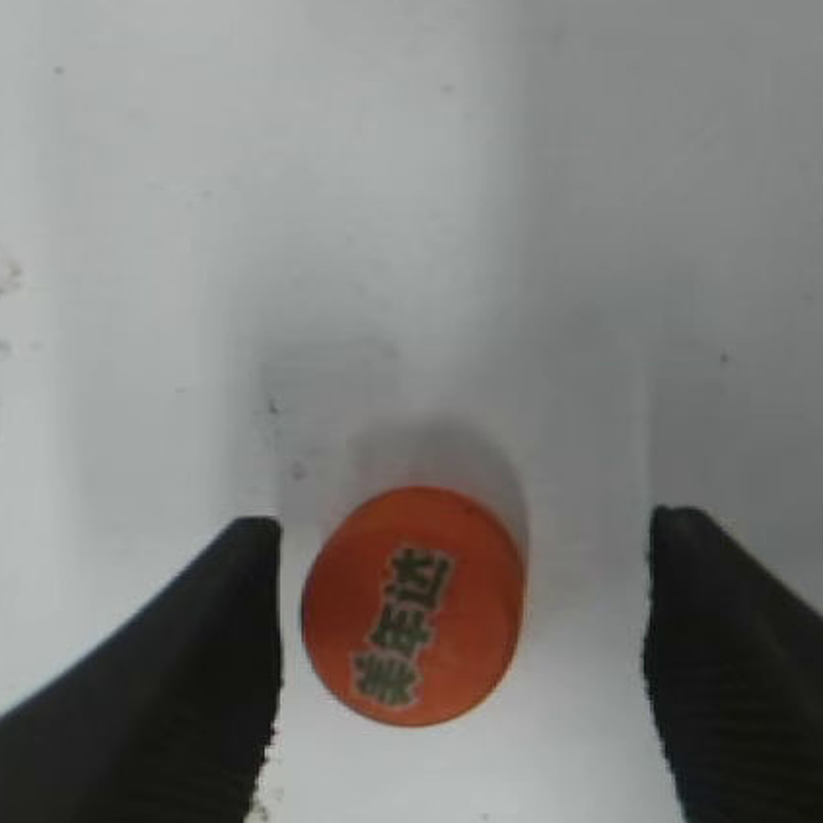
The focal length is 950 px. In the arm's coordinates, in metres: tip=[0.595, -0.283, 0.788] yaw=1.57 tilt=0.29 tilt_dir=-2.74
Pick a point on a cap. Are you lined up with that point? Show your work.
Cap: at (413, 629)
Going straight down, the gripper lands at: (466, 589)
Gap right in the picture ≈ -0.006 m
Gap up in the picture ≈ -0.003 m
Picture right, in the arm's axes = (cos(yaw), sin(yaw)) = (cos(1.57), sin(1.57)) = (0.001, 1.000)
Picture up, in the arm's axes = (-sin(yaw), cos(yaw)) = (-1.000, 0.001)
Move = gap right × picture right + gap up × picture up = -0.006 × (0.001, 1.000) + (-0.003) × (-1.000, 0.001) = (0.003, -0.006) m
Goal = tip + move = (0.595, -0.283) + (0.003, -0.006) = (0.598, -0.289) m
Distance to move = √(0.003² + (-0.006)²) = 0.007 m
Lined up (within 0.02 m)? 0.007 < 0.02, so yes
